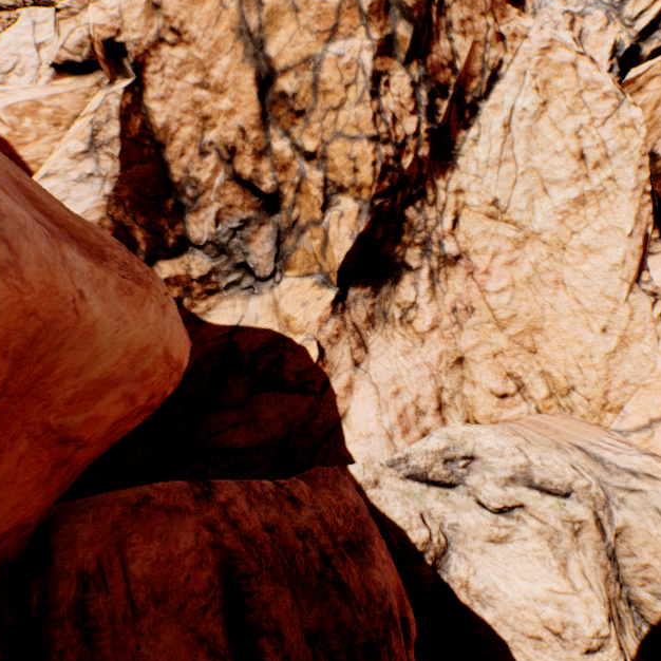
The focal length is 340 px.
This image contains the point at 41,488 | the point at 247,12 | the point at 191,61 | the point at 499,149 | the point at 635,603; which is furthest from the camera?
the point at 499,149

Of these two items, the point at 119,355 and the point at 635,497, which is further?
the point at 635,497

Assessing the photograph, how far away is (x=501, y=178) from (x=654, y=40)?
11719 mm

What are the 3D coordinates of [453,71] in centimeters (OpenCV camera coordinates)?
(506, -1067, 1389)

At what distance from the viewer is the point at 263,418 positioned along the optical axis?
1078 cm

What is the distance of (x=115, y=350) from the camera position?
4.77 m

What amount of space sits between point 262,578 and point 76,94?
22359 mm

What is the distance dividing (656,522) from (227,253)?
1702 centimetres

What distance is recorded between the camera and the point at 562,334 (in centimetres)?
1405

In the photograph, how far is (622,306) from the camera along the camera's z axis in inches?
558

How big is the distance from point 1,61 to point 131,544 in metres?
42.2

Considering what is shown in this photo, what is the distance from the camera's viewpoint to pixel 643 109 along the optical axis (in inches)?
654

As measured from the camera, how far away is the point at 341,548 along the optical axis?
21.6 feet

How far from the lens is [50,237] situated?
10.6ft

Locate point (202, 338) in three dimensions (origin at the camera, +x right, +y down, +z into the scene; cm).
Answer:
(-509, 31, 1341)

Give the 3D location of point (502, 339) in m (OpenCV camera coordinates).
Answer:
(7.04, 0.37, 13.87)

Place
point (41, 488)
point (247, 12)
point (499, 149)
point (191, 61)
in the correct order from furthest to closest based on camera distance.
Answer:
point (499, 149), point (191, 61), point (247, 12), point (41, 488)

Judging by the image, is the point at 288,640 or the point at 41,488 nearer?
the point at 41,488

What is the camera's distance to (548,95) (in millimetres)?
15192

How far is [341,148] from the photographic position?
12917 mm

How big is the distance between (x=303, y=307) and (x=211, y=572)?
372 inches

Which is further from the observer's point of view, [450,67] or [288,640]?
[450,67]

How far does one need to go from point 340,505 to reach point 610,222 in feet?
55.0
